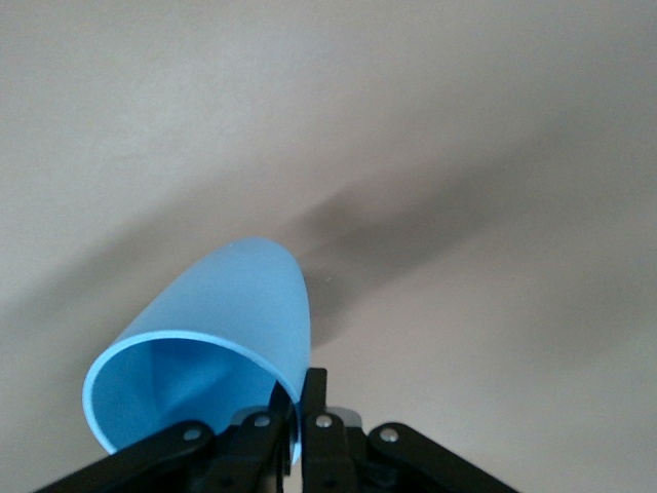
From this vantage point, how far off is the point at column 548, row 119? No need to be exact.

33 cm

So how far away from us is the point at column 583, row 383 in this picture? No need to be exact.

42 cm

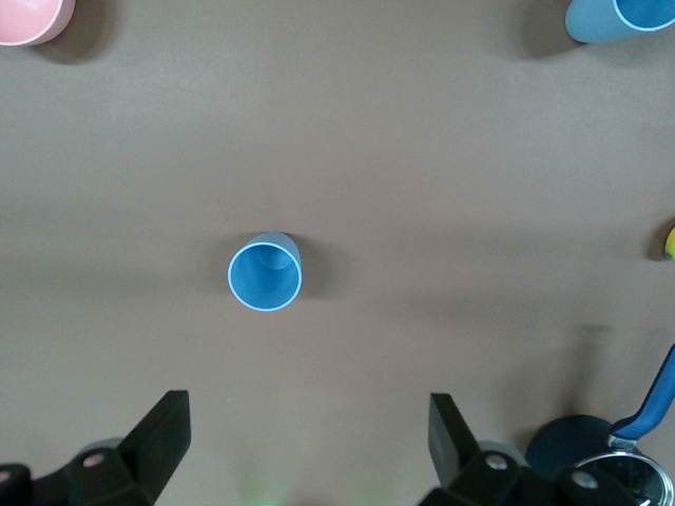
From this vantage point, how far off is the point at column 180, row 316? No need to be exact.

56 cm

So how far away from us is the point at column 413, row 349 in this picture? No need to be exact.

58 cm

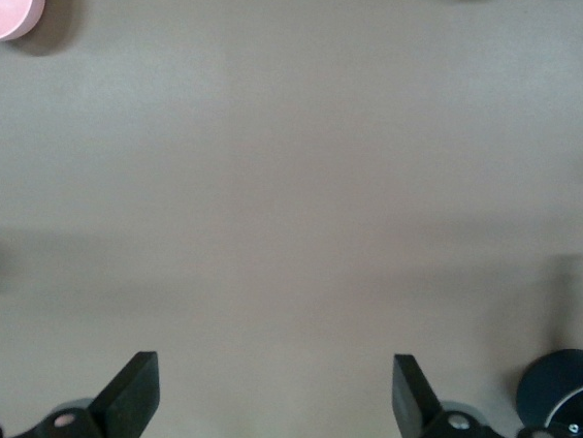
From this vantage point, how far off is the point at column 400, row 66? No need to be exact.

50 cm

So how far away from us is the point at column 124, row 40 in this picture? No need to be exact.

51 cm

